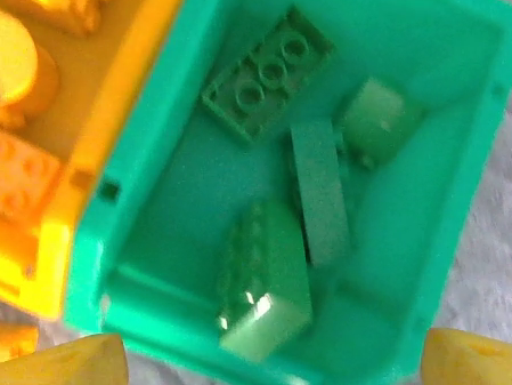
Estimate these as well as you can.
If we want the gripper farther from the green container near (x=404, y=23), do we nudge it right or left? left
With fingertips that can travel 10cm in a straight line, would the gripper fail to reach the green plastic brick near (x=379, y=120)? yes
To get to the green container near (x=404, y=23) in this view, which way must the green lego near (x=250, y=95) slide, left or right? right
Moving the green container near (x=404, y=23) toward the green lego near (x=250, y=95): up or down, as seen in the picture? down
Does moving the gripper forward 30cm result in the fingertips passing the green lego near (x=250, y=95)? yes
